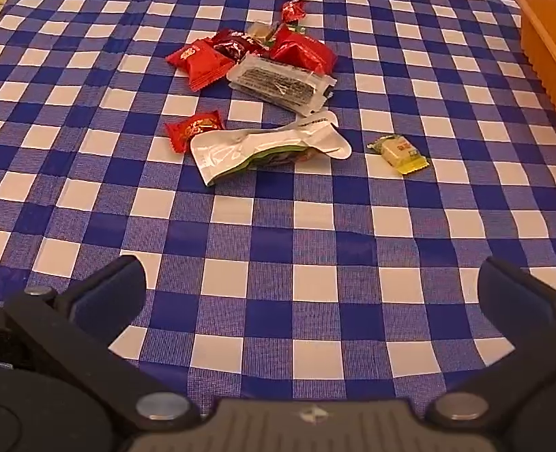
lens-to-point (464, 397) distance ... 6 centimeters
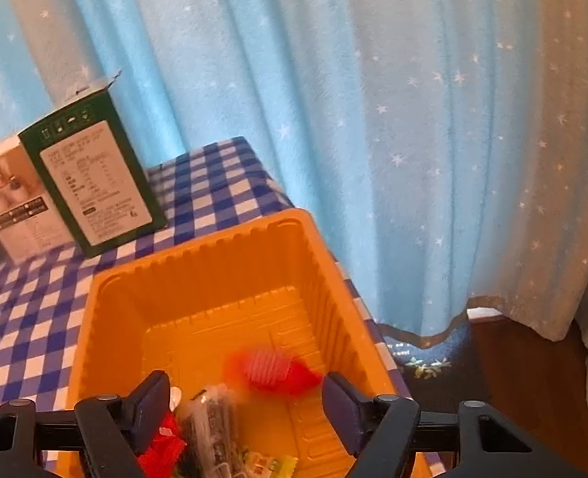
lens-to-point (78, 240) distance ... 47 centimeters
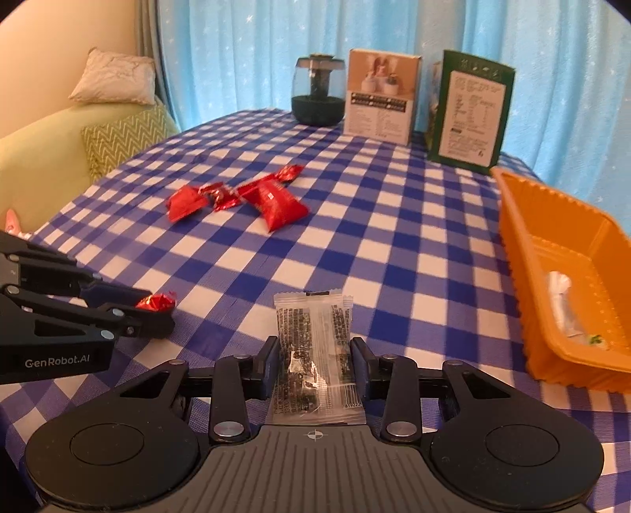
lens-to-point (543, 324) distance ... 12 centimeters
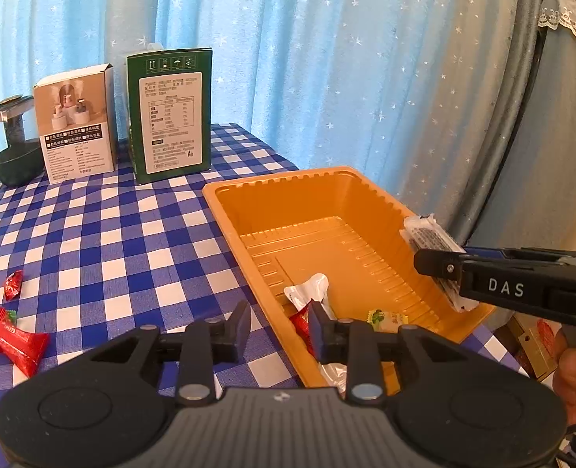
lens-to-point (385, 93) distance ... 77 centimeters
